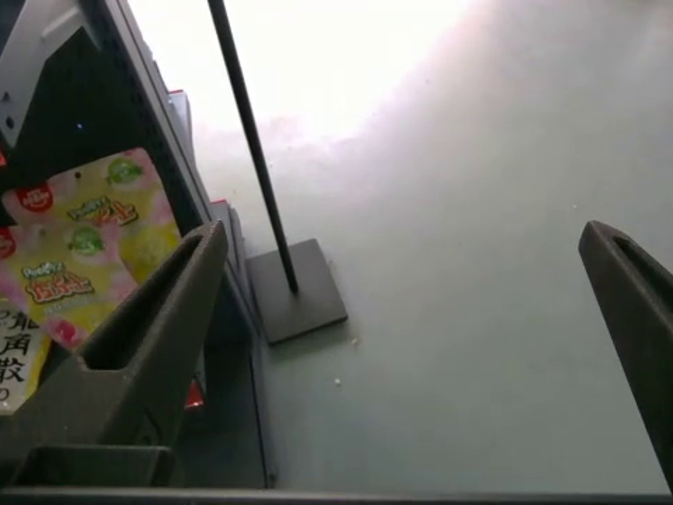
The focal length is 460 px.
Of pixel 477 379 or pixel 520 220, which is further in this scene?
pixel 520 220

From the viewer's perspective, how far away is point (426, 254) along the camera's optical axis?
54.00 inches

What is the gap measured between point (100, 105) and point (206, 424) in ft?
2.177

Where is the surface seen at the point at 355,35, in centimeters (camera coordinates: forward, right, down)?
(209.7, 9.1, -98.8)

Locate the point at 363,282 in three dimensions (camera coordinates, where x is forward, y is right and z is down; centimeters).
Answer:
(132.7, 8.2, 8.8)

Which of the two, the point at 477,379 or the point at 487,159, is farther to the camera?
the point at 487,159

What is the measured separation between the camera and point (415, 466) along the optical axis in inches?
40.37

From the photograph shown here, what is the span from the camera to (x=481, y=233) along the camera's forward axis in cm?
140.7

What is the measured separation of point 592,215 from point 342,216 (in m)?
0.788

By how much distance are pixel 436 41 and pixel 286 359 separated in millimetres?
1611

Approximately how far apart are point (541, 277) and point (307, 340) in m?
0.690

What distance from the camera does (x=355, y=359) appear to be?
1.192 m

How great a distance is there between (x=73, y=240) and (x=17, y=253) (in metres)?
0.071

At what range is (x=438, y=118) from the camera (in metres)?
1.747

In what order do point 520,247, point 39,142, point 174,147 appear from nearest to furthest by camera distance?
1. point 39,142
2. point 174,147
3. point 520,247

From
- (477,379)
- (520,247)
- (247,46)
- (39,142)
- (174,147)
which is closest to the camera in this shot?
(39,142)

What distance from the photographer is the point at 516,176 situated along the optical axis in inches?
61.00

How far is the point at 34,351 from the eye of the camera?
0.641 metres

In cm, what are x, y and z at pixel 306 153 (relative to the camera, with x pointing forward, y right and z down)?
(164.9, -10.3, -35.0)

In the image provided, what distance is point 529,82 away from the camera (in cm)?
186.1

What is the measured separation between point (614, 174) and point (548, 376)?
0.824m

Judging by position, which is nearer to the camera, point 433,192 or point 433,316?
point 433,316

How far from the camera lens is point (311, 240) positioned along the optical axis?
1364 mm
